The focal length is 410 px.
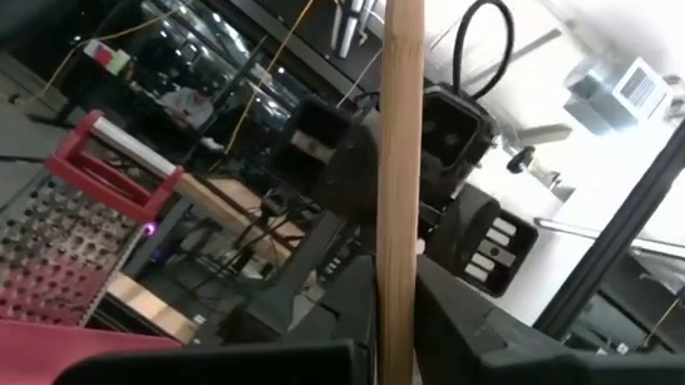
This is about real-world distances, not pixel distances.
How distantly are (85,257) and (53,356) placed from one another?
10.7 centimetres

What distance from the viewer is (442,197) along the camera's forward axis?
284 mm

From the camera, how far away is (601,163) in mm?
3581

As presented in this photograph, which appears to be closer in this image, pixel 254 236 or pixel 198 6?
pixel 254 236

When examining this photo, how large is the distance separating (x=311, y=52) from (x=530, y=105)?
2.430m

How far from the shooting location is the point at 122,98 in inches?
160.74

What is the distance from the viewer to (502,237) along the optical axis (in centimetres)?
27.0

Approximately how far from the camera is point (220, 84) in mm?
4386

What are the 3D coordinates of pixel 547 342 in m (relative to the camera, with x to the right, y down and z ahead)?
(0.032, 0.023, 0.061)

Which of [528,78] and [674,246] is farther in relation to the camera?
[528,78]

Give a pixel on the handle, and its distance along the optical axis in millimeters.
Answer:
(397,163), 87 millimeters

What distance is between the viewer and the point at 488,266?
0.269m

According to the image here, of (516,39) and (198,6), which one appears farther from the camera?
(198,6)

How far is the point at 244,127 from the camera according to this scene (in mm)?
4378

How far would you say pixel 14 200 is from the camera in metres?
0.416

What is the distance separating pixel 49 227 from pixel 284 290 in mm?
284

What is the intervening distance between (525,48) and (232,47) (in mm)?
2943

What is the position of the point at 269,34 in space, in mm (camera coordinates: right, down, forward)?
(-806, -1749, 4580)
